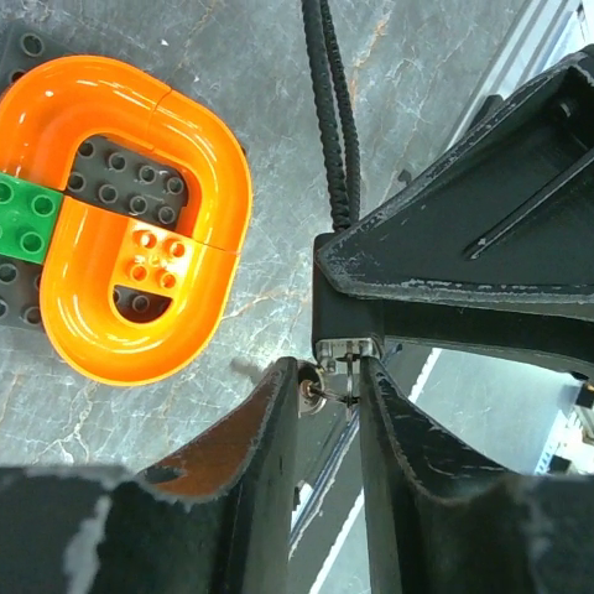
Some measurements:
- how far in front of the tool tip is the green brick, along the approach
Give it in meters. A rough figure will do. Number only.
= 0.08
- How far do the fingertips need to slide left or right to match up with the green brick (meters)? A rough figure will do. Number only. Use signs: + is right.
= -0.13
